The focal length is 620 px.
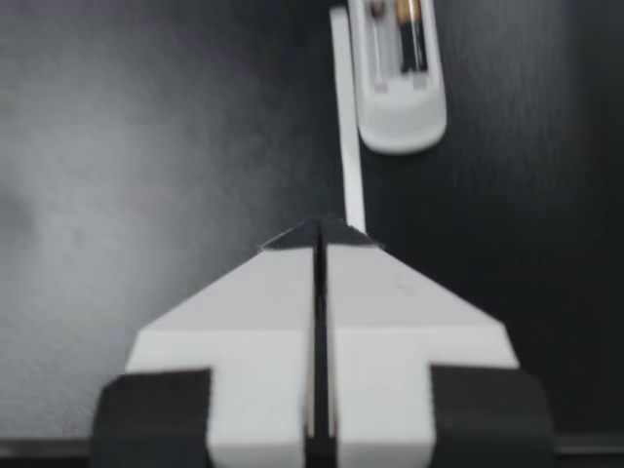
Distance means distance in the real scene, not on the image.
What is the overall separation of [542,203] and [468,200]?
3.9 cm

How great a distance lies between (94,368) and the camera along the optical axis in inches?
13.43

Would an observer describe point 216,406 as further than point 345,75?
No

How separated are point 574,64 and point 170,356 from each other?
0.34 metres

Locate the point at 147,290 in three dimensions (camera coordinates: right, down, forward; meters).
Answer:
(-0.090, 0.026, 0.345)

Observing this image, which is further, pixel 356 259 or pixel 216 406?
pixel 356 259

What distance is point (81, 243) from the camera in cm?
35.2

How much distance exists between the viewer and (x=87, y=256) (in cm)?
35.1

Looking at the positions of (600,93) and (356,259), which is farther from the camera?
(600,93)

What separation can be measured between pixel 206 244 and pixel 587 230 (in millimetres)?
204

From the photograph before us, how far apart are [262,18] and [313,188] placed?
0.359ft

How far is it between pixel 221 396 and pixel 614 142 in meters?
0.33

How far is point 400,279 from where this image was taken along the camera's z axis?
0.275 ft

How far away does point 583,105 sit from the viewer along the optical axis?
33.7cm

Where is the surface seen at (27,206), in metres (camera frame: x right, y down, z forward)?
(-0.163, -0.021, 0.359)

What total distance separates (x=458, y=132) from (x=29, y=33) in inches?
10.38

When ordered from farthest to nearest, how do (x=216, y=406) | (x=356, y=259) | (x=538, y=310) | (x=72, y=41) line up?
(x=72, y=41)
(x=538, y=310)
(x=356, y=259)
(x=216, y=406)

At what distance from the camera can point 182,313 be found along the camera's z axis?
0.07 meters

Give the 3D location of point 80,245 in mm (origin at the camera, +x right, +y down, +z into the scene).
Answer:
(-130, 1, 352)

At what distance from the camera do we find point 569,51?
1.129 ft

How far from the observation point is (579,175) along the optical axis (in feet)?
1.08

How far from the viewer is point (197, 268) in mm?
344

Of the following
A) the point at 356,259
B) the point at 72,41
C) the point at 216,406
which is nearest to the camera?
the point at 216,406
